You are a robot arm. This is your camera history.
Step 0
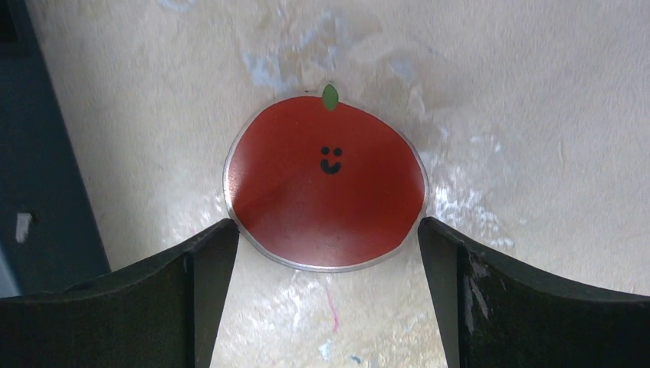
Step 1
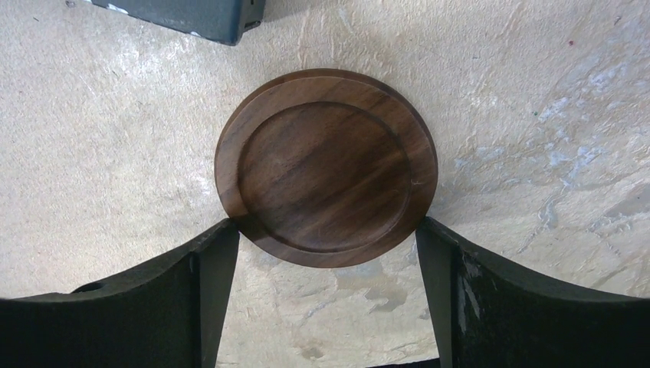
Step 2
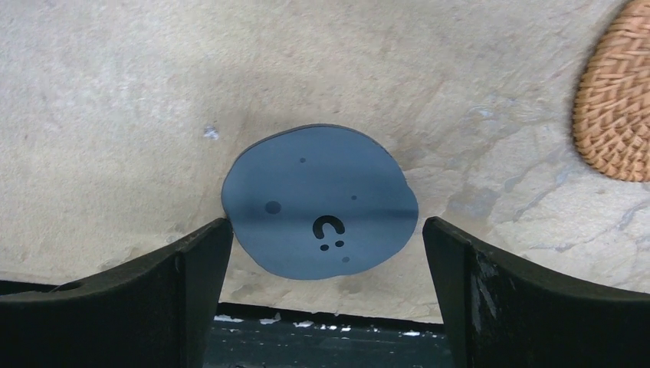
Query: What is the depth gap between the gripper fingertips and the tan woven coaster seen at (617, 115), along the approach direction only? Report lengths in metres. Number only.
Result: 0.027
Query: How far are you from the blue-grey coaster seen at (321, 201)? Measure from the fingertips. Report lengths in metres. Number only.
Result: 0.013
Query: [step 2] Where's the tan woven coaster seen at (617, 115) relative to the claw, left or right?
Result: right
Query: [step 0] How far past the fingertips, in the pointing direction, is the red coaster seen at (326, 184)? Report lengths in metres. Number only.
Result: 0.005
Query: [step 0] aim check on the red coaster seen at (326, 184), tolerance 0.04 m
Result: Yes
